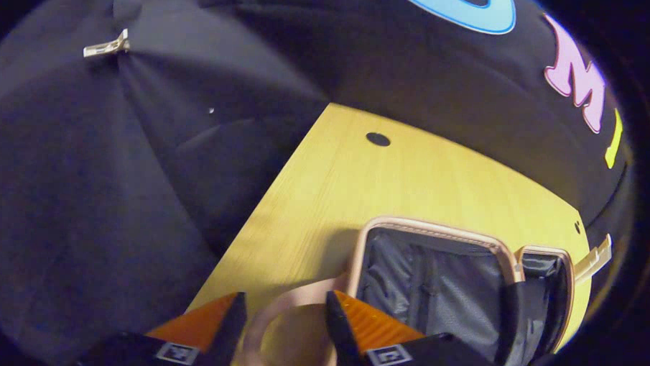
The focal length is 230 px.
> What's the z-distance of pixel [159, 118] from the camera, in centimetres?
35.1
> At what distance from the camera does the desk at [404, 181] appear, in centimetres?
40.1
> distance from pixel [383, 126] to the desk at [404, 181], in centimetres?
20.2
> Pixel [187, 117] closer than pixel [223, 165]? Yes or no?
yes
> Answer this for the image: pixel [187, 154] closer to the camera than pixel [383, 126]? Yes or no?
yes
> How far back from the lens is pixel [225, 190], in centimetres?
51.0
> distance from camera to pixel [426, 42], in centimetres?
35.6
